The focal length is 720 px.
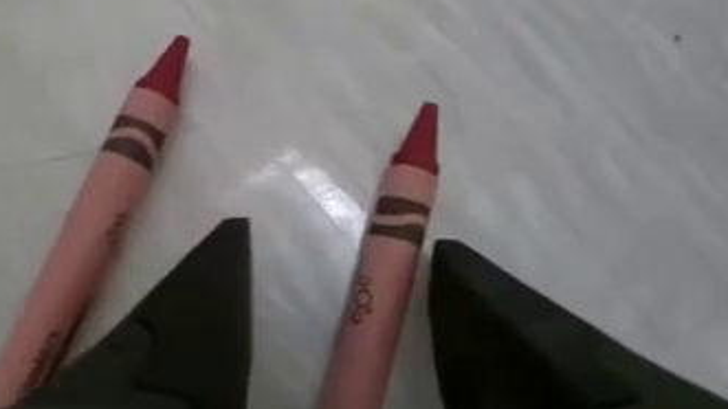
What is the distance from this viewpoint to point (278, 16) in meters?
0.105

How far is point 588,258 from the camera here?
110mm

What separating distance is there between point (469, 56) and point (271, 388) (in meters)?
0.056

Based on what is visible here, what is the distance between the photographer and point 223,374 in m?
0.078

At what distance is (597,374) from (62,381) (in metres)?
0.049

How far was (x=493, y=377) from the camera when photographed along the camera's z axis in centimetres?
8.4

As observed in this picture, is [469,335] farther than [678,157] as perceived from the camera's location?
No

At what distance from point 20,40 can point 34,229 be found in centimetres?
3.0

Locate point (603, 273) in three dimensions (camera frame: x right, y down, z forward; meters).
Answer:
(0.034, 0.010, 0.109)

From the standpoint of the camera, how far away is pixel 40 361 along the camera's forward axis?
0.275 feet

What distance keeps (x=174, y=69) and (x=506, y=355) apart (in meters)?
0.056

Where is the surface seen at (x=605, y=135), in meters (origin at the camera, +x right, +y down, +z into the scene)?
(0.036, -0.011, 0.111)

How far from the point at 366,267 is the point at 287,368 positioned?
17 millimetres

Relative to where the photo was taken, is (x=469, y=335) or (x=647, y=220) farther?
(x=647, y=220)

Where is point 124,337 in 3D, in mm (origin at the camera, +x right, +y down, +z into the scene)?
(-24, 13, 71)

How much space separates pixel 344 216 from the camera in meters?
0.099

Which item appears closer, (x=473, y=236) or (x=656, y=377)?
(x=656, y=377)

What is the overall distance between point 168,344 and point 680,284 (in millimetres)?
76

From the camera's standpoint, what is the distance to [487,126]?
0.349 feet

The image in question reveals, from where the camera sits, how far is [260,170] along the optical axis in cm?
9.7

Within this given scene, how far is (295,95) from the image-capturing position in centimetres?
10.0
